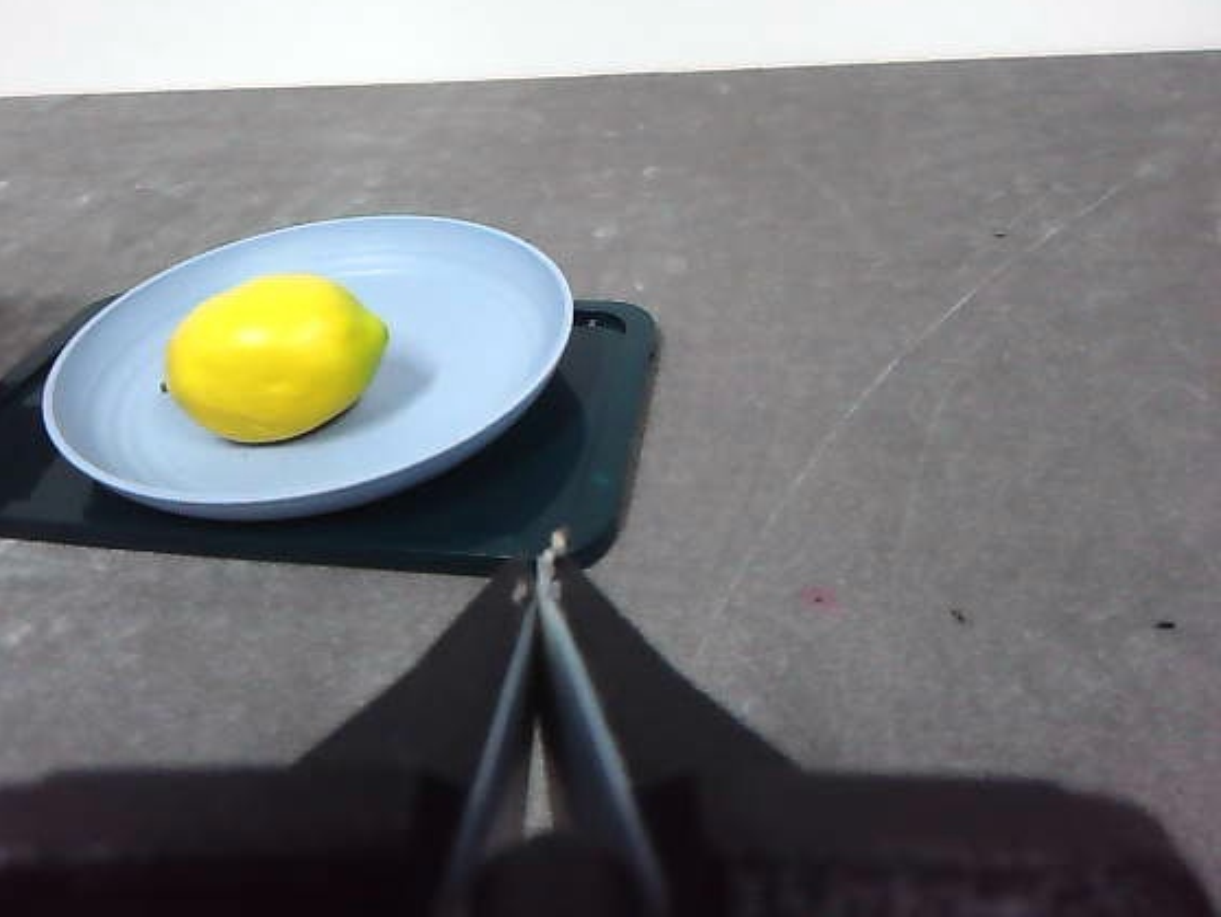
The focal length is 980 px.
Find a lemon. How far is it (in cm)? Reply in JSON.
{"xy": [270, 357], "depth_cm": 33.5}
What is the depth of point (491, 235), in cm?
43.2
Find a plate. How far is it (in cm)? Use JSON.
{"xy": [473, 305], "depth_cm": 42.0}
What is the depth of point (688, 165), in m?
0.58
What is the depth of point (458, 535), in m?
0.32
